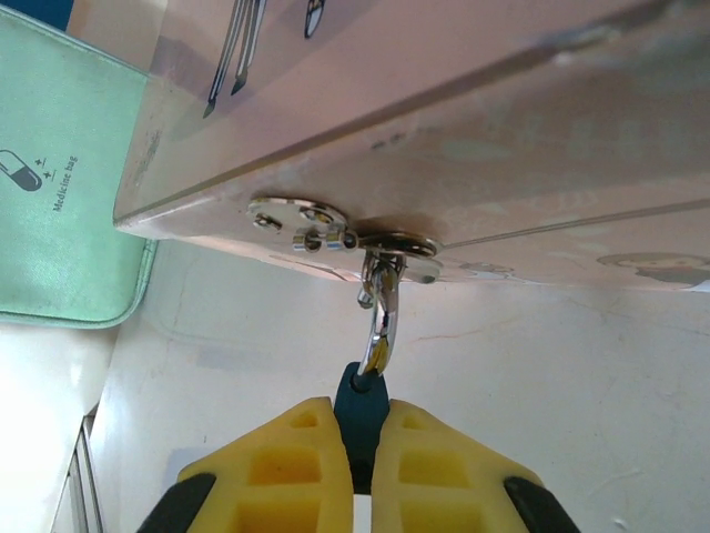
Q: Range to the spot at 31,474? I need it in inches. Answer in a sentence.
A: Along the camera's viewing axis, the spot at 31,474 is 21 inches out.
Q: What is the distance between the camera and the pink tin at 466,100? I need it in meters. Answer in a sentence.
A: The pink tin at 466,100 has a depth from the camera of 0.03 meters.
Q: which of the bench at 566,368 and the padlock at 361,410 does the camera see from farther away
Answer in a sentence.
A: From the camera's viewpoint, the farther of the bench at 566,368 and the padlock at 361,410 is the bench.
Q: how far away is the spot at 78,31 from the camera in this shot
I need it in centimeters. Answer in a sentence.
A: The z-distance from the camera to the spot at 78,31 is 50 centimeters.
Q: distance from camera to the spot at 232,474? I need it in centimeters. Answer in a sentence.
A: The range from the camera to the spot at 232,474 is 6 centimeters.
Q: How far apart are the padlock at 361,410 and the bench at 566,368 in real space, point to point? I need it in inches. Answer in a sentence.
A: The actual distance between the padlock at 361,410 and the bench at 566,368 is close to 2 inches.
